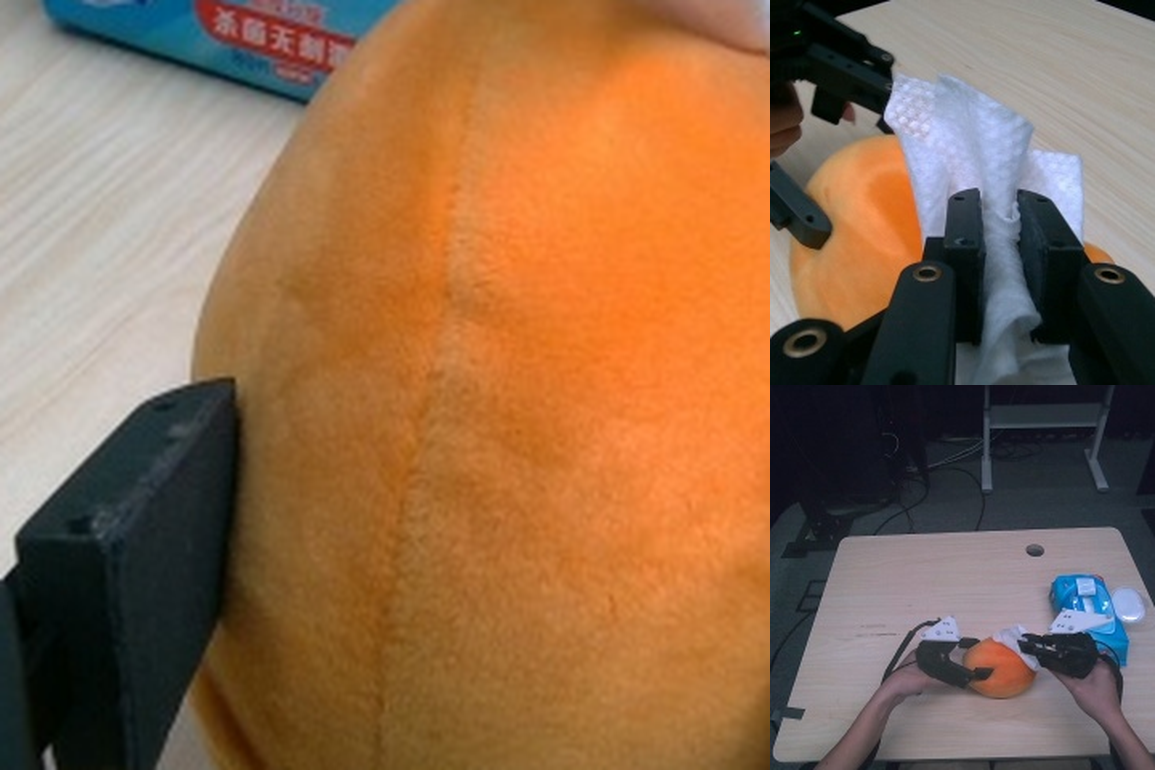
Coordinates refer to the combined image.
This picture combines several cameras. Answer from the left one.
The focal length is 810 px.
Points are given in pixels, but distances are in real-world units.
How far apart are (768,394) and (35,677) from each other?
2.70 inches

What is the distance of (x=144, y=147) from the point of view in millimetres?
255

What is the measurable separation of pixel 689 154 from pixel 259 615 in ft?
0.206

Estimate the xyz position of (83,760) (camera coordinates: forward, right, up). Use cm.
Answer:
(7.1, -2.6, -3.2)

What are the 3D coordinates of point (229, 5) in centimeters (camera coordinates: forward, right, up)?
(25.8, -4.8, 12.0)

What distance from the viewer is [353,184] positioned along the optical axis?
0.268 ft

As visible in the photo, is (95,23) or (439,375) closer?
(439,375)

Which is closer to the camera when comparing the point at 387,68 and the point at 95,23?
the point at 387,68

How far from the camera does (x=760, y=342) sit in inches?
3.02

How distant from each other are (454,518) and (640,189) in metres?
0.036

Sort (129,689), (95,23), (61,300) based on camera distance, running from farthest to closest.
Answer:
(95,23), (61,300), (129,689)

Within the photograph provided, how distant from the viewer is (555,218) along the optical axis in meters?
0.075

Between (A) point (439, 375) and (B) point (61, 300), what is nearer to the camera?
(A) point (439, 375)

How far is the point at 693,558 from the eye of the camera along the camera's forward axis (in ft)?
0.234

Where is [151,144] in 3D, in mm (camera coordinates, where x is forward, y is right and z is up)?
(256, -72, 75)

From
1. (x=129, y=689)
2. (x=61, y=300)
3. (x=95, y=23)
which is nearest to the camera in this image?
(x=129, y=689)

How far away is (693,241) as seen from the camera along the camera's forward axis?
0.251ft

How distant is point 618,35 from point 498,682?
66mm

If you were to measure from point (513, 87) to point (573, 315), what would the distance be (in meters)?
0.025

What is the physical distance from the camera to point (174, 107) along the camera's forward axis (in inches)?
10.66

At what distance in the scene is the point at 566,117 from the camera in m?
0.078

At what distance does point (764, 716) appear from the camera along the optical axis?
7.5 cm

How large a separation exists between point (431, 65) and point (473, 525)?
4.7 cm
